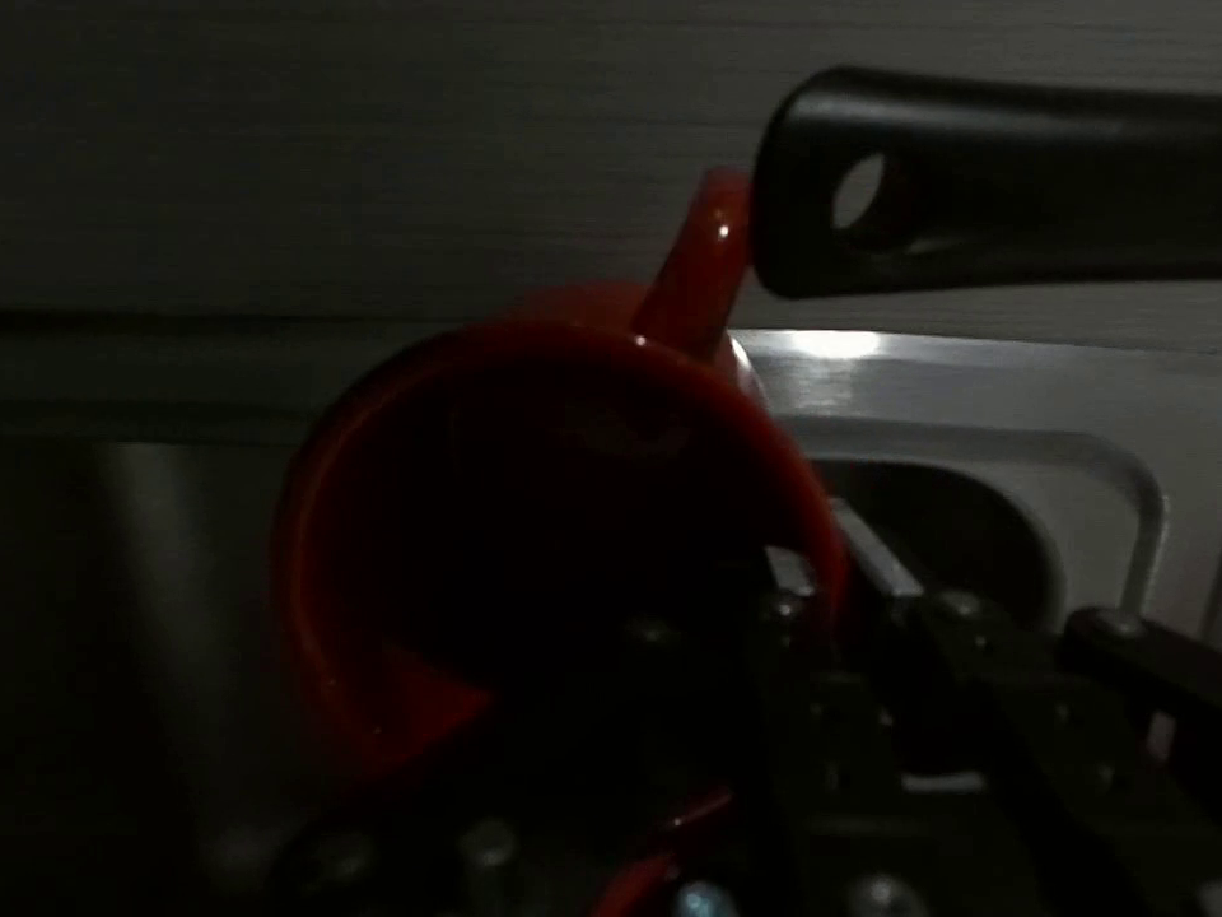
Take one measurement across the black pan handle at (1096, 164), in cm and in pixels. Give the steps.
Physical size ~ 2.5 cm
Endpoints: (1096, 89), (1096, 282)
Apparent size = 282 - 89 = 193 px
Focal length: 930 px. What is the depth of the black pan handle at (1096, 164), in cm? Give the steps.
Depth = focal length * physical size / apparent size = 930 * 2.5 / 193 = 12.0 cm
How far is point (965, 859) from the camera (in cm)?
8.6
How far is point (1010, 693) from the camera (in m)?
0.102
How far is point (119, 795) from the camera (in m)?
0.402
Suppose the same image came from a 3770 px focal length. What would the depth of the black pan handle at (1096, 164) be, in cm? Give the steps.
Depth = focal length * physical size / apparent size = 3770 * 2.5 / 193 = 48.8 cm
